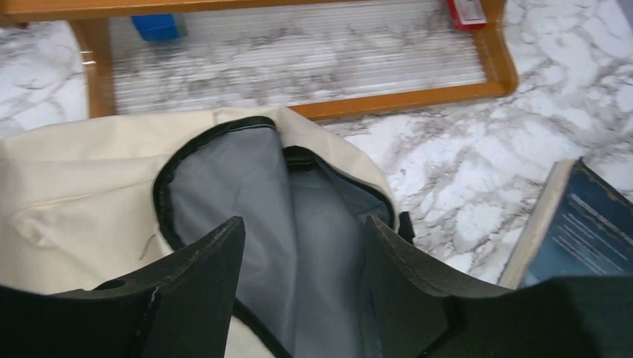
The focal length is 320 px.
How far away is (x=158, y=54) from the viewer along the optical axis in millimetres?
380

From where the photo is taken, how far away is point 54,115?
347mm

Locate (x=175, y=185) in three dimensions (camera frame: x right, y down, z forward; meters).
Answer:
(-0.121, 0.002, 0.271)

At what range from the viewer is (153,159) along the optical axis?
29.8cm

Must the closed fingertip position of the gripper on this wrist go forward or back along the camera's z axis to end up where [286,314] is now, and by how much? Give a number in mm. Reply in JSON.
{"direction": "forward", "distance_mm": 128}

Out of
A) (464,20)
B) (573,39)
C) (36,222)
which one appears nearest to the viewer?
(36,222)

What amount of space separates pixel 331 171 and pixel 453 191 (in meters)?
0.181

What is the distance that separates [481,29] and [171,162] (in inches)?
16.88

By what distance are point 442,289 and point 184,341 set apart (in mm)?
65

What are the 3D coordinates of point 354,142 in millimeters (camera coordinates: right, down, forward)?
(43, -49, 394)

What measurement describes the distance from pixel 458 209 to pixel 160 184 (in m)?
0.329

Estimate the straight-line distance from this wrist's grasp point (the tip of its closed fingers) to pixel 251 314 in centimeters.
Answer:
11.0

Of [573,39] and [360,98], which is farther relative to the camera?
[573,39]

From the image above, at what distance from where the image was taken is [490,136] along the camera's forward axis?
0.425 meters

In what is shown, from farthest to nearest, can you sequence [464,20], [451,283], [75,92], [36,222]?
1. [464,20]
2. [75,92]
3. [36,222]
4. [451,283]

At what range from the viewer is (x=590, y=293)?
1.32 inches

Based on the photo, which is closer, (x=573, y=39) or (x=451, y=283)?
(x=451, y=283)

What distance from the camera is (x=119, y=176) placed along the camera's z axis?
286 mm

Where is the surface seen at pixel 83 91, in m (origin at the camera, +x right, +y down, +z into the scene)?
(-0.263, -0.102, 0.358)

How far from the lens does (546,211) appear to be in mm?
387

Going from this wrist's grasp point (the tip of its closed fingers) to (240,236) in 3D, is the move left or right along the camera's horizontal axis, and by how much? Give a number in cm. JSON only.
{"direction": "left", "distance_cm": 2.7}

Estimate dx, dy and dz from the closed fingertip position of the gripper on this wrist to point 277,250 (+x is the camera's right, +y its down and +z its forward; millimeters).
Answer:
(-30, 41, 136)

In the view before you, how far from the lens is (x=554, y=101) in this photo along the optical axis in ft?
1.493

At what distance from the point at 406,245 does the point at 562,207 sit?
38.8cm

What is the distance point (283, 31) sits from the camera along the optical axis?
16.26 inches

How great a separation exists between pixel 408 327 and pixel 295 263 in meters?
0.212
